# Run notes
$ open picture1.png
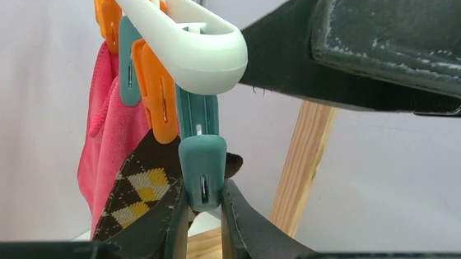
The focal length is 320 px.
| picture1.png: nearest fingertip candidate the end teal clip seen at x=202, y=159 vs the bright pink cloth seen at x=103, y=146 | The end teal clip |
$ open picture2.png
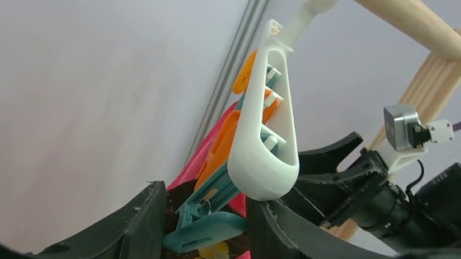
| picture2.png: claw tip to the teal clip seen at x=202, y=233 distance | 2.3 centimetres |
